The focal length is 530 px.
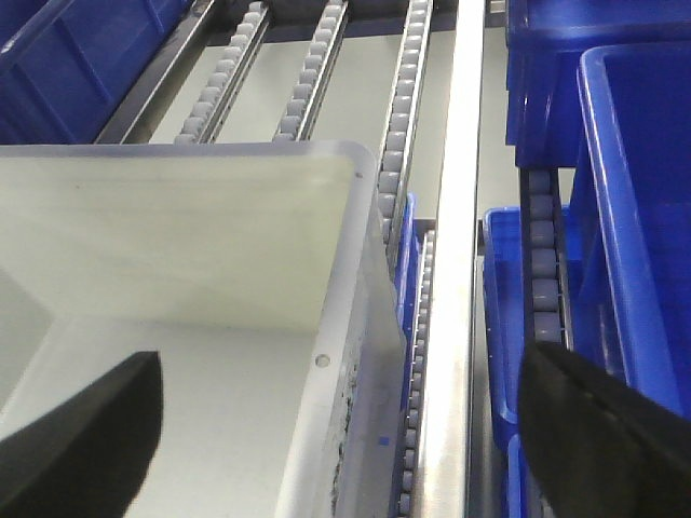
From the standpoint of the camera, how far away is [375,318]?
1.148 feet

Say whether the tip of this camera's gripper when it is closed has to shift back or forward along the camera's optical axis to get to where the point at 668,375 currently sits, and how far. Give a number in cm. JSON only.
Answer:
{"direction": "forward", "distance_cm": 14.3}

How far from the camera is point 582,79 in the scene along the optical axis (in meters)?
0.422

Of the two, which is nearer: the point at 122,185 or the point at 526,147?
the point at 122,185

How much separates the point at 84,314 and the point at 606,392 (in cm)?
54.2

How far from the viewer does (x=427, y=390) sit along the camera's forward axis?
385mm

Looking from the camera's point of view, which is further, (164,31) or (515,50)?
(164,31)

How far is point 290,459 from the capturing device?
21.6 cm

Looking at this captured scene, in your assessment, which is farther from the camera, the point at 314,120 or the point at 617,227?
the point at 314,120

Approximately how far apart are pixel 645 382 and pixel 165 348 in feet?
1.292

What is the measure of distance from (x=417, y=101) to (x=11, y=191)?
43.9cm

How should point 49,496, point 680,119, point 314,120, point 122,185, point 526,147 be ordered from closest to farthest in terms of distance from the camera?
point 49,496, point 122,185, point 680,119, point 526,147, point 314,120

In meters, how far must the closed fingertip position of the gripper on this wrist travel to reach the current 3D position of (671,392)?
0.210

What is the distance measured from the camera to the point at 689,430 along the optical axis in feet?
0.254

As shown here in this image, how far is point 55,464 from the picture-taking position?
7.2 centimetres

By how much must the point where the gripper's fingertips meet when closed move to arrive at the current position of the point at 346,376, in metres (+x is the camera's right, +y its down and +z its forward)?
(0.000, 0.033, 0.131)

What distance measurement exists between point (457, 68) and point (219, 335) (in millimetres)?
398

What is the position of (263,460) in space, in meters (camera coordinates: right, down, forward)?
(-0.064, 0.172, 0.421)

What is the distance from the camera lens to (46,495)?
66 mm

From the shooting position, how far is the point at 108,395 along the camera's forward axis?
0.092 meters

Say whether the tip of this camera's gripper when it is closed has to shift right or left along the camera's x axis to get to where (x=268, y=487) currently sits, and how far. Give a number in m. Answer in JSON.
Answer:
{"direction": "left", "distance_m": 0.059}

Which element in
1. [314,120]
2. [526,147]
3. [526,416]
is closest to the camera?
[526,416]

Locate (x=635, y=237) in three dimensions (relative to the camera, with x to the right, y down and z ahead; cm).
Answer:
(17.1, -0.2, 31.9)

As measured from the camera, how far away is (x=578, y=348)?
43.0 centimetres

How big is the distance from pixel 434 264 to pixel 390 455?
16.2 cm

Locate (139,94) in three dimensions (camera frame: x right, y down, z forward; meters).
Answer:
(-0.307, -0.221, 0.800)

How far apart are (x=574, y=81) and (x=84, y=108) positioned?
2.041ft
